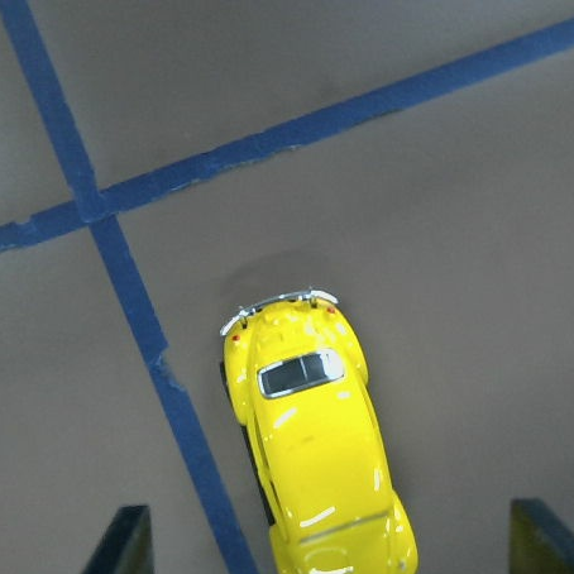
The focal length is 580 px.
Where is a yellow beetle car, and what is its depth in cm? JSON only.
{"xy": [293, 366], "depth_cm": 18.5}
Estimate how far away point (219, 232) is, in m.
0.21
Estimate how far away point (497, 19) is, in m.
0.21
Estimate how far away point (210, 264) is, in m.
0.21
